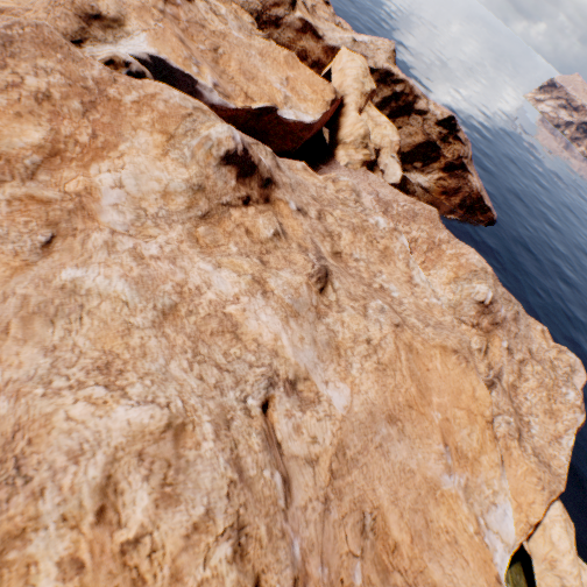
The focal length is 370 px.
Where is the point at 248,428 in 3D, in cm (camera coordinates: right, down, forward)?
(-157, 456, 1305)

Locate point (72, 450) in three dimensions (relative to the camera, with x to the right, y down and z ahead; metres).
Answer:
(-5.76, 4.05, 9.63)

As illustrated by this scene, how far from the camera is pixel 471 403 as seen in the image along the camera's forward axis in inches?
812

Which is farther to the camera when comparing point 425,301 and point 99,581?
point 425,301

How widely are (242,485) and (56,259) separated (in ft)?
35.4

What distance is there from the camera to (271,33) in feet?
154

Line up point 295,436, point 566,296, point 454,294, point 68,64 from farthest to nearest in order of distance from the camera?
point 566,296, point 454,294, point 68,64, point 295,436

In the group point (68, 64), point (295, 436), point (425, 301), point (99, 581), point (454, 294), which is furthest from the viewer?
point (454, 294)

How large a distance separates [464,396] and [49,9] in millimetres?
31533

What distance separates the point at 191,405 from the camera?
12.1 meters

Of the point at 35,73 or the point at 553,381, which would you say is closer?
the point at 35,73

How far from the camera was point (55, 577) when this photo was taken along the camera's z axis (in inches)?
333

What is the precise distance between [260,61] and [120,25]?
55.0 feet

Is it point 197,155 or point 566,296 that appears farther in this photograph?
point 566,296

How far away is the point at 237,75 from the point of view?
31447mm

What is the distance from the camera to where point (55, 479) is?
910 cm

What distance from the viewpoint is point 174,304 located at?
15125 millimetres

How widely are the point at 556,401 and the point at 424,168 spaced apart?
37.9 meters

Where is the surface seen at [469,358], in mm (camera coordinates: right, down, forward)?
(9654, 3464, 21652)

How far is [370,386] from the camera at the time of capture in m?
18.0

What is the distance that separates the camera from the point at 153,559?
9.62 meters

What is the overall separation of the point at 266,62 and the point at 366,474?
121 ft

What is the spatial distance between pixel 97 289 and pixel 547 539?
114ft
